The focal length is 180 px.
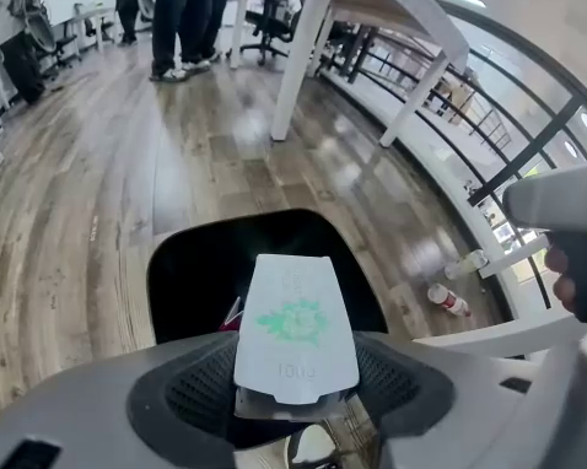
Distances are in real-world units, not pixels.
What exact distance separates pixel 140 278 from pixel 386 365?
1.677 feet

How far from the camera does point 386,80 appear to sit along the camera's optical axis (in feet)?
5.364

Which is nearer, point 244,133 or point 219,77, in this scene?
point 244,133

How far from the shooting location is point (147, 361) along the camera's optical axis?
0.144 feet

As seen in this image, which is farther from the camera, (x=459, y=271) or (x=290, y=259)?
(x=459, y=271)

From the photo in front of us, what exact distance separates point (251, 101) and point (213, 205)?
2.494ft

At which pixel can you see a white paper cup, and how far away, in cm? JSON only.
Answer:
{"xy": [295, 324], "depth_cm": 9.1}

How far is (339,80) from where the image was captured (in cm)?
137.0

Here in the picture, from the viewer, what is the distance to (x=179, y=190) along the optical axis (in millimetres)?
512

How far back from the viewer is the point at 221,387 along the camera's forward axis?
0.065m

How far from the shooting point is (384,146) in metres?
1.031

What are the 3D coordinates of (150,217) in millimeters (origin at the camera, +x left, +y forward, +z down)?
(398, 446, -50)

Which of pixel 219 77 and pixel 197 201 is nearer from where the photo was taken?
pixel 197 201

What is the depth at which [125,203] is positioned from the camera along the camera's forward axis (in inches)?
17.54

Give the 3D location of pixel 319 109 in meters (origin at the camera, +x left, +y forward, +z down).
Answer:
(-0.164, 1.059, -0.794)

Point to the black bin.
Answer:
(189,282)

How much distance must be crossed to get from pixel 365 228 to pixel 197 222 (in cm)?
53.1

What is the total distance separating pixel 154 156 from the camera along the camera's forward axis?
21.79 inches
